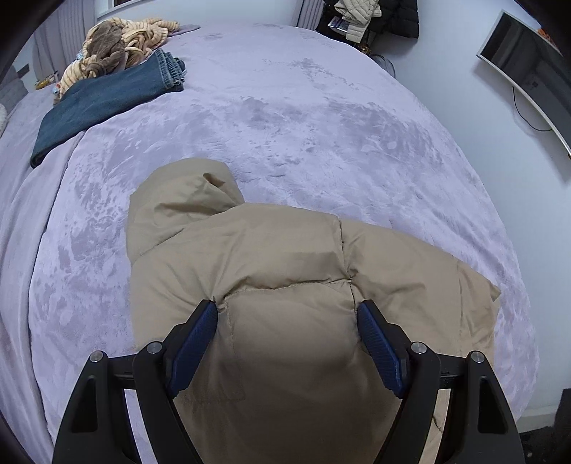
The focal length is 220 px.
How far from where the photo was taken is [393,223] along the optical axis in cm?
27.6

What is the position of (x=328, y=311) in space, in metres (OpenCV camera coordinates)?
(0.024, 0.044, 0.116)

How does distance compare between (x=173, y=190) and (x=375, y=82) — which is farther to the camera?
(x=375, y=82)

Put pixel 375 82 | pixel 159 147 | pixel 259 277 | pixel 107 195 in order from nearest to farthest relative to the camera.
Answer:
1. pixel 259 277
2. pixel 107 195
3. pixel 159 147
4. pixel 375 82

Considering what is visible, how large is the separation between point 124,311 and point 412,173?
47.2 cm

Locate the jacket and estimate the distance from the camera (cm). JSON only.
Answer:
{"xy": [286, 271], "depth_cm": 12.7}

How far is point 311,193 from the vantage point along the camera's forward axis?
0.273 meters

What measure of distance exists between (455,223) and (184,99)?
23.32 inches

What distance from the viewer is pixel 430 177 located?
35.5cm

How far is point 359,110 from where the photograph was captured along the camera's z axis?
0.443 m

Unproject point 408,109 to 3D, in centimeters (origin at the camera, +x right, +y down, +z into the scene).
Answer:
(34.1, -34.7, 48.1)

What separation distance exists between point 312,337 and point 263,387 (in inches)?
1.60

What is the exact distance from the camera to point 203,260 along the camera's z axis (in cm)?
13.4

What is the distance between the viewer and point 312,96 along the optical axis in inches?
17.55

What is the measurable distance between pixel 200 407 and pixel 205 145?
1.058 ft

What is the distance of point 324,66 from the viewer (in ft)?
1.876

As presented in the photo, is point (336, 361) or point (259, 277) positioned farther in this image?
point (259, 277)

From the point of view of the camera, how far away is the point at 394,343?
0.074m
